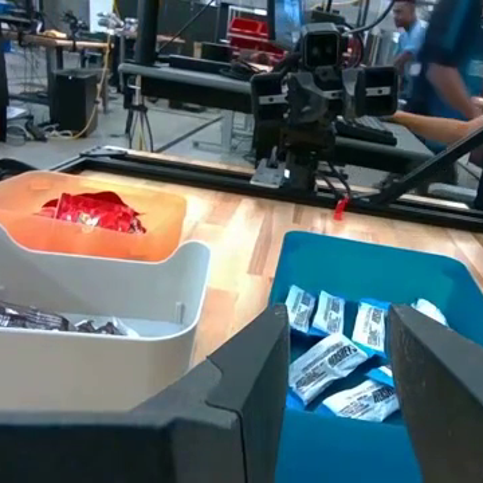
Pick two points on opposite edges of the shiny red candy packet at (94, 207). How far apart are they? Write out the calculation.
Actual size ≈ 8.4 cm
Edge pixels: (53, 199), (137, 216)
Size in pixels = √((137 − 53)² + (216 − 199)²) = 86 px
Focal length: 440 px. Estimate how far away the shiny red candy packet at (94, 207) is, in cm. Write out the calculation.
Depth = focal length × actual size ÷ size in pixels = 440 × 8.4 ÷ 86 = 43.0 cm
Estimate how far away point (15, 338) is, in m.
0.223
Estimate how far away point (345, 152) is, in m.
1.068
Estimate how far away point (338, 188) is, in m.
0.774
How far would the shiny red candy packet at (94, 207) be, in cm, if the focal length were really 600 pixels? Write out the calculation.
Depth = focal length × actual size ÷ size in pixels = 600 × 8.4 ÷ 86 = 58.6 cm
